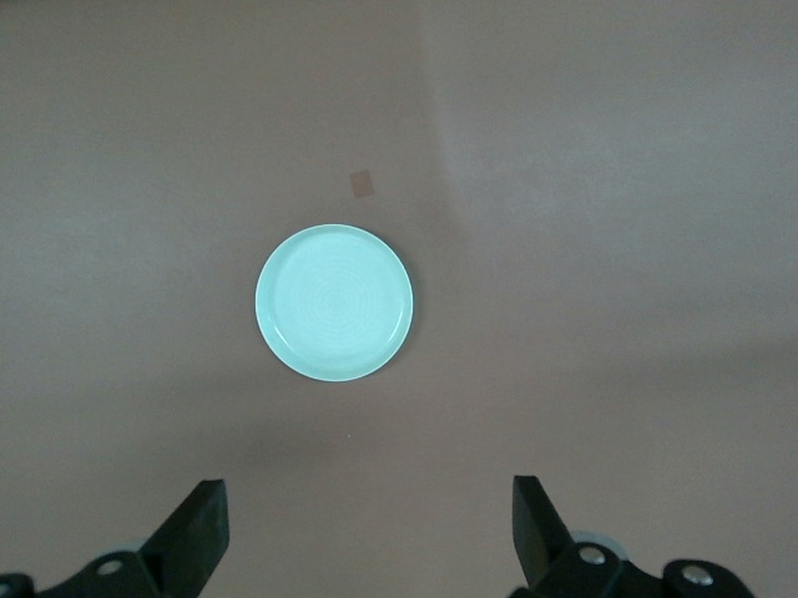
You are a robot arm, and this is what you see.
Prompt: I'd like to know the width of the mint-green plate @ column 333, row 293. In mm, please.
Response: approx. 185 mm

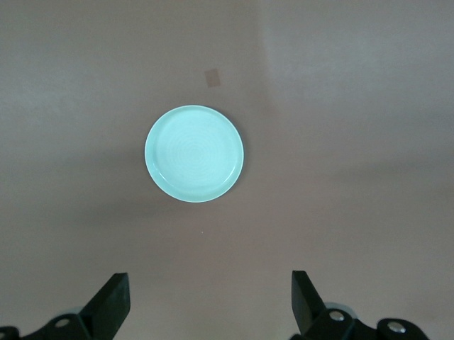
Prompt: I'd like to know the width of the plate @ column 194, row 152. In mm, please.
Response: approx. 187 mm

